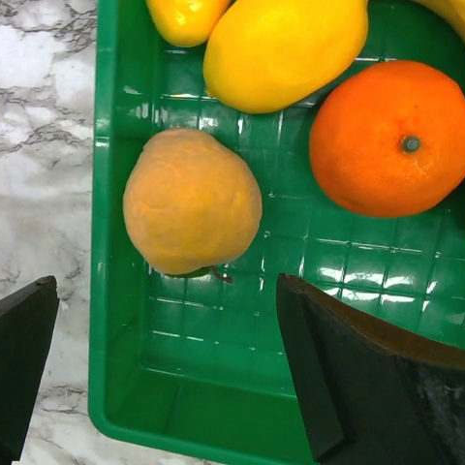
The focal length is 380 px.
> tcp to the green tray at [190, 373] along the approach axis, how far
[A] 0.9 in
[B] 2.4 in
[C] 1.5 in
A
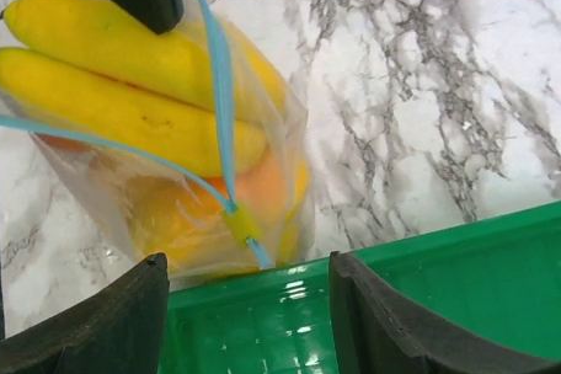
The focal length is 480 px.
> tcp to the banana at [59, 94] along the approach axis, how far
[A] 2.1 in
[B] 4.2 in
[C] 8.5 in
B
